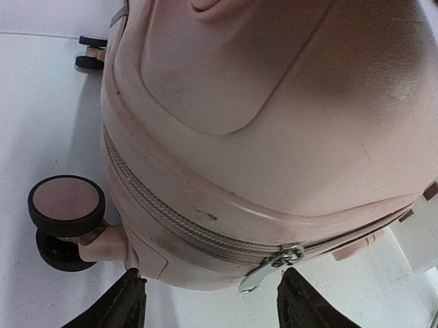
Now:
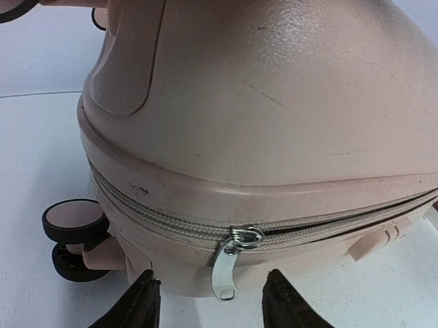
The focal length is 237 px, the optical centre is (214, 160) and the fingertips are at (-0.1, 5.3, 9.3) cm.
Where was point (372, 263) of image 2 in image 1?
[346, 261]
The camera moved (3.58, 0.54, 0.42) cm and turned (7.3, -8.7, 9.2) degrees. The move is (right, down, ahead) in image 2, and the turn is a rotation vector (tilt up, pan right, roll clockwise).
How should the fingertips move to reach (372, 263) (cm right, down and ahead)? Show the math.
Match in image 1: (346, 261)
Lens distortion: too large to triangulate
Estimated depth ≈ 22.5 cm
Right of the camera ≈ 19.3 cm
Down from the camera ≈ 12.6 cm
Offset = (right, down, depth) − fingertips = (19.3, 12.6, 22.5) − (-0.1, 5.3, 9.3) = (19.4, 7.3, 13.2) cm
Between the fingers? no
